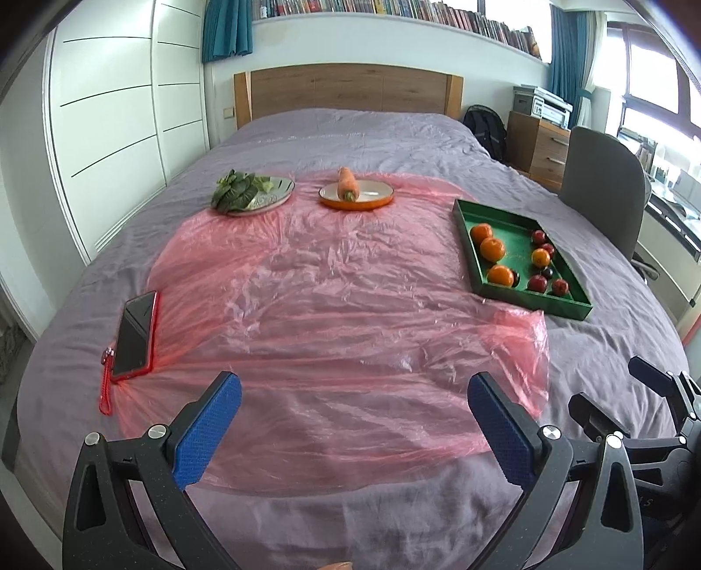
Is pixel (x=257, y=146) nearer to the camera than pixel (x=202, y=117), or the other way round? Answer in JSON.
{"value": "pixel (x=257, y=146)"}
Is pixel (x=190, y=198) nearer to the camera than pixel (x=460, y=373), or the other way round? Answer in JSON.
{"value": "pixel (x=460, y=373)"}
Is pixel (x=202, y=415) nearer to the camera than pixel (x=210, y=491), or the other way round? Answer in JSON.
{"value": "pixel (x=202, y=415)"}
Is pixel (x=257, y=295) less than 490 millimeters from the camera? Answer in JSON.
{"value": true}
